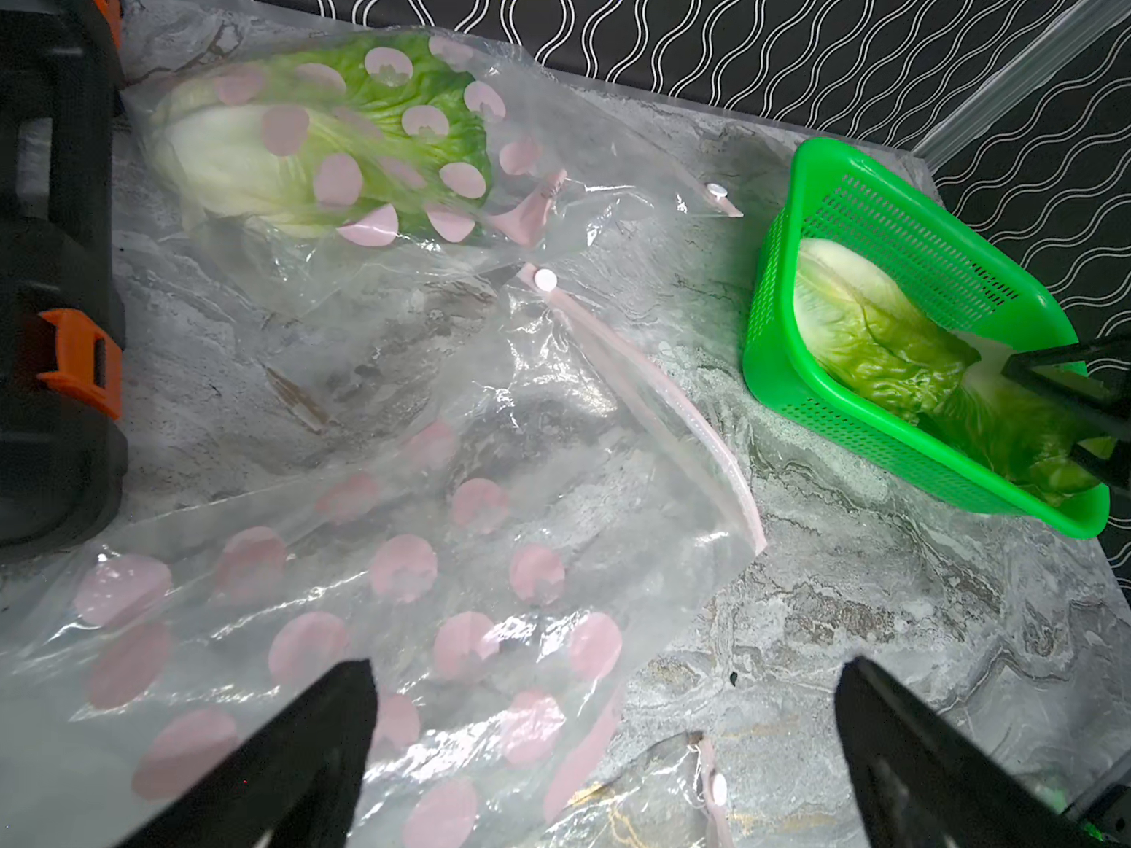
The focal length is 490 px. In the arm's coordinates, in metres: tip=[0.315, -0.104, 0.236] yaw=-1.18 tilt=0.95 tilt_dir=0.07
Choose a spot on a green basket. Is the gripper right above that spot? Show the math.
Green basket: at (768, 364)
Going straight down, the gripper lands at: (489, 665)
Offset right in the image ~ 0.216 m
Offset up in the image ~ 0.202 m
Image right, in the arm's axes = (cos(yaw), sin(yaw)) = (cos(-1.18), sin(-1.18)) = (0.381, -0.925)
Image up, in the arm's axes = (-sin(yaw), cos(yaw)) = (0.925, 0.381)
Move = offset right * image right + offset up * image up = 0.216 * (0.381, -0.925) + 0.202 * (0.925, 0.381) = (0.269, -0.123) m
New position = tip + move = (0.315, -0.104) + (0.269, -0.123) = (0.584, -0.227) m
Distance to move = sqrt(0.269**2 + (-0.123)**2) = 0.296 m
Lined up (within 0.02 m)? 0.296 >= 0.02, so no
